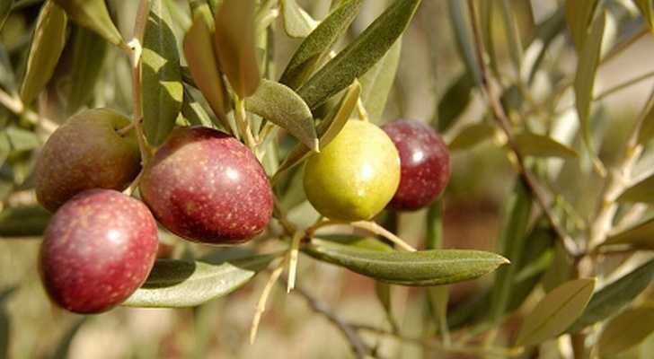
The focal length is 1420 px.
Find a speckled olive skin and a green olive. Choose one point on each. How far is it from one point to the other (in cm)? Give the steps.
Speckled olive skin: at (207, 188), depth ≈ 23.5 cm
Green olive: at (353, 173), depth ≈ 25.7 cm
Offset across the image ≈ 2.5 cm
Depth offset = 25.7 − 23.5 = 2.2 cm
Distance = √(offset across the image² + depth offset²) = √(2.5² + 2.2²) = 3.3 cm
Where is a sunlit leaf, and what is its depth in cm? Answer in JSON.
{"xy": [556, 311], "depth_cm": 29.9}
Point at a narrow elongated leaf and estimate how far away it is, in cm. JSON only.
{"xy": [408, 263], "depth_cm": 26.9}
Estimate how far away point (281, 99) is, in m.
0.25
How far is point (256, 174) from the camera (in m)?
0.24
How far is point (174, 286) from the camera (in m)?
0.27
